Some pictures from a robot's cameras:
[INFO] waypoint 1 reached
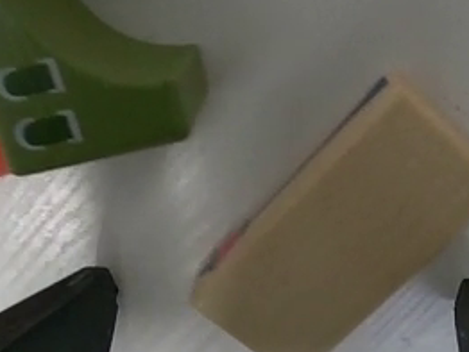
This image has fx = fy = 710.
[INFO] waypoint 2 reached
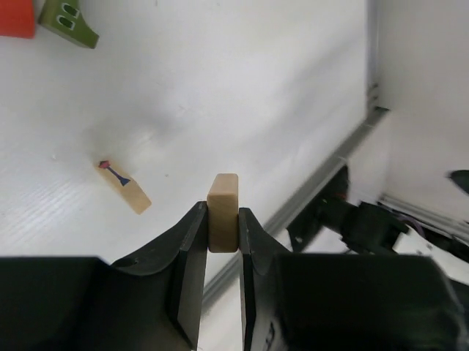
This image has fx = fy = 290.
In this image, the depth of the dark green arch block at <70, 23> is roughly 0.182 meters.
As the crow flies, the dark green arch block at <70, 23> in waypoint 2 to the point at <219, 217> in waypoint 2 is 0.159 meters.
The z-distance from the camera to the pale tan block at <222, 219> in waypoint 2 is 0.139 meters.
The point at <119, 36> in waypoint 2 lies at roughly 0.231 meters from the camera.
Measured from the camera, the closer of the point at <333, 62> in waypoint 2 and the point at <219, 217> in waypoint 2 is the point at <219, 217> in waypoint 2.
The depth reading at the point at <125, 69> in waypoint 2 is 0.242 meters.
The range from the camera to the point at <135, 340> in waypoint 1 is 0.160 meters.
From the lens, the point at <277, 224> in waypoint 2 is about 0.501 meters away.
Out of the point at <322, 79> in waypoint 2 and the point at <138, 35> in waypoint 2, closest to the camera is the point at <138, 35> in waypoint 2.
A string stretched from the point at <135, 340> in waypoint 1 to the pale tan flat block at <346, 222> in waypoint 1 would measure 0.059 meters.
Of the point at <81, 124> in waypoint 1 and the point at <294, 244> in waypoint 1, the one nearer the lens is the point at <81, 124> in waypoint 1.
